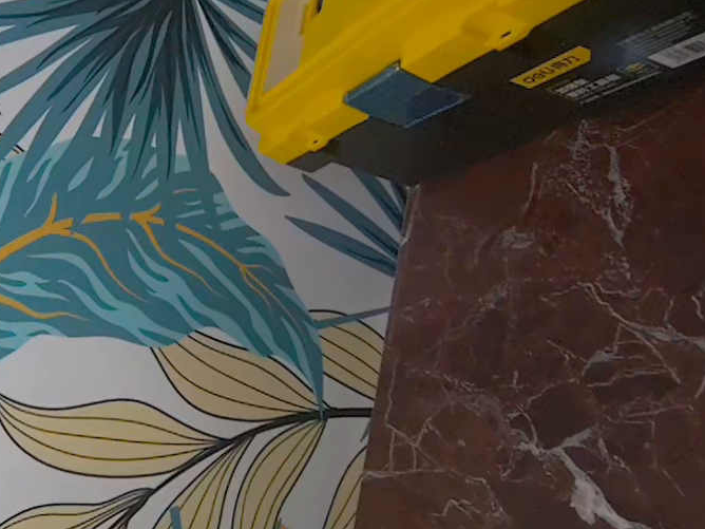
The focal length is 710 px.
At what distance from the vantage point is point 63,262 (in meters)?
0.633

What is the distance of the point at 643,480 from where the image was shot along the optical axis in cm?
50.0

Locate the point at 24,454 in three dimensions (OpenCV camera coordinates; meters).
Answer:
(-0.288, 0.165, 0.603)

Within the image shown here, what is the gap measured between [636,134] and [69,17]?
474 mm

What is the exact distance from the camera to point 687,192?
52.4 centimetres

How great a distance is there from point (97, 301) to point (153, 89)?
0.210 m

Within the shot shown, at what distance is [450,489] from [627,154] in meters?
0.255

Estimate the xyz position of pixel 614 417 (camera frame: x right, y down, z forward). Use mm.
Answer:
(141, 82, 523)

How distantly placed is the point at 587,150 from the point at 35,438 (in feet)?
1.604

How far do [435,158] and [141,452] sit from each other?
0.360 meters

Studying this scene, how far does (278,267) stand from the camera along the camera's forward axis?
0.757 meters

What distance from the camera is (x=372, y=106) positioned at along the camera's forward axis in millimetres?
562

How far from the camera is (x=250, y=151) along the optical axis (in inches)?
29.56

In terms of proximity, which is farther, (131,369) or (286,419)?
(286,419)

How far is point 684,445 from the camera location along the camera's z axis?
0.487 m

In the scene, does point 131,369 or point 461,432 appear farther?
point 131,369

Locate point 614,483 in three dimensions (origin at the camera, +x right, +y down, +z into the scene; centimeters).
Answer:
(13.7, 11.6, 51.3)

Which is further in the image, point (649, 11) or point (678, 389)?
point (678, 389)

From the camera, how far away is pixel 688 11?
0.457 metres

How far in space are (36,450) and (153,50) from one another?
1.269 ft

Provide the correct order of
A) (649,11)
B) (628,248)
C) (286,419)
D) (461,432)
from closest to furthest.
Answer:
(649,11) → (628,248) → (461,432) → (286,419)

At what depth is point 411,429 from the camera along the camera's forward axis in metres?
0.669

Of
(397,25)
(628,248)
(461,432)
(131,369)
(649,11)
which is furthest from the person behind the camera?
(131,369)
